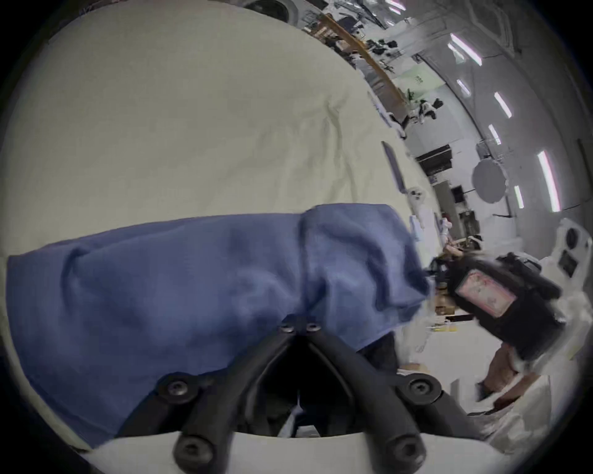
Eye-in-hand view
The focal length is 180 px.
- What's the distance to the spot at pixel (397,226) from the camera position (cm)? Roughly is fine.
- about 21 cm
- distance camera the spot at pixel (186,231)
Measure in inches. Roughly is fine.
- about 4 in
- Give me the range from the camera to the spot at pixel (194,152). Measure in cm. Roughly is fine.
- about 12 cm
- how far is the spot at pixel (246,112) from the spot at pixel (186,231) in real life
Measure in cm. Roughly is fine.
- about 14 cm
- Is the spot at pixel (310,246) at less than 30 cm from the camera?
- yes
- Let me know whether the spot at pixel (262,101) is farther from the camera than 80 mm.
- yes
